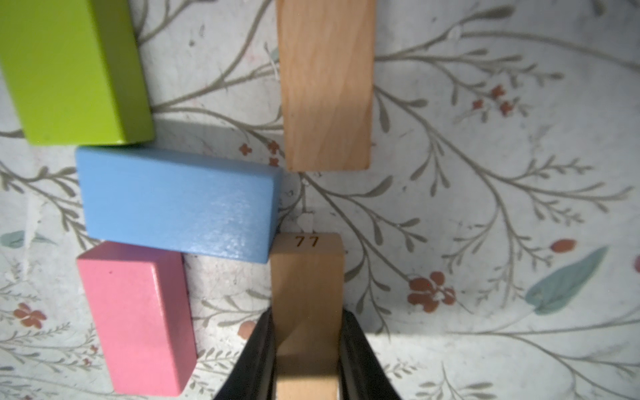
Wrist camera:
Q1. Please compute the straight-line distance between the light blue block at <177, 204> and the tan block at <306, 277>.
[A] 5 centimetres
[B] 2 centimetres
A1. A

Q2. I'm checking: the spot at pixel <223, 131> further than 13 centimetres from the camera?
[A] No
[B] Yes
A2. A

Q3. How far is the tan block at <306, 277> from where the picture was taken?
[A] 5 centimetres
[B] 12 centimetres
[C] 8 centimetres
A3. C

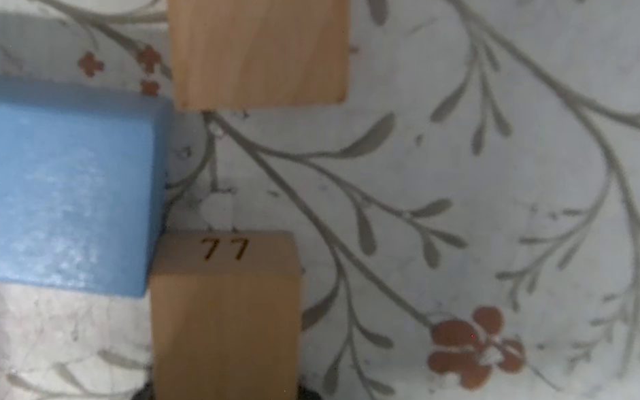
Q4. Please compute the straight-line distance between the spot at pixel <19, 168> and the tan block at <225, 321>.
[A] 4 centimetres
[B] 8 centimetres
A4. A

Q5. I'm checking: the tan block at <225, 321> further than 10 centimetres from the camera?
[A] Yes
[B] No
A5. B

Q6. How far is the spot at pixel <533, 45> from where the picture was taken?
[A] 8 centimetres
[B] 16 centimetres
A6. A

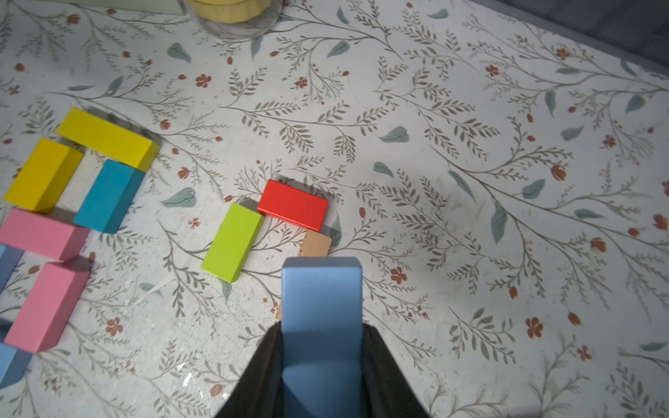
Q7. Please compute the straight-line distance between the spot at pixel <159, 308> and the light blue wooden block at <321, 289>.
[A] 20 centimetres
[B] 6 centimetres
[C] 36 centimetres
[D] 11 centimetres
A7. A

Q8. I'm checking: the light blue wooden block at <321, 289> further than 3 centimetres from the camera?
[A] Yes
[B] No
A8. A

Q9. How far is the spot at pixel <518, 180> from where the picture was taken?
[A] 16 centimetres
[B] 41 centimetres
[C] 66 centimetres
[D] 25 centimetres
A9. D

